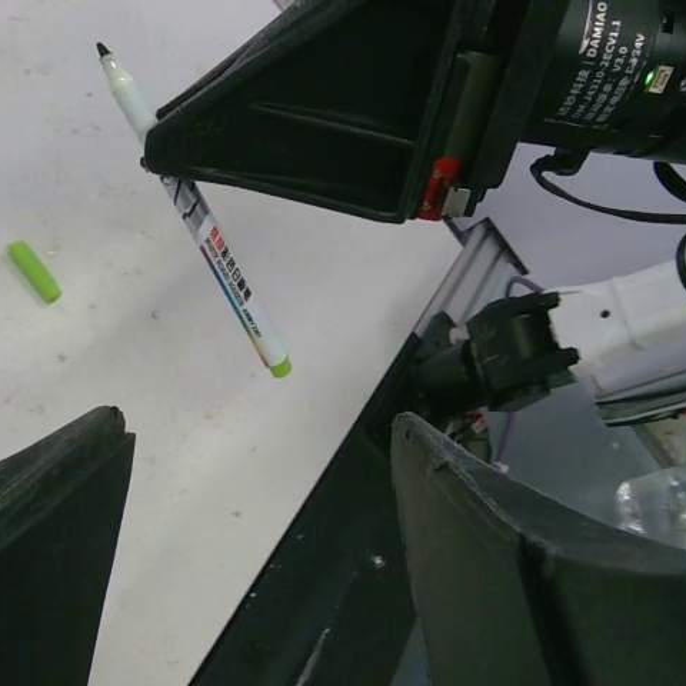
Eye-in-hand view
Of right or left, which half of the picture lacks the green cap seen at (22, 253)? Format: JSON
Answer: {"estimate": "right"}
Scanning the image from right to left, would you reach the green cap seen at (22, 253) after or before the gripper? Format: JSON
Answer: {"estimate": "after"}
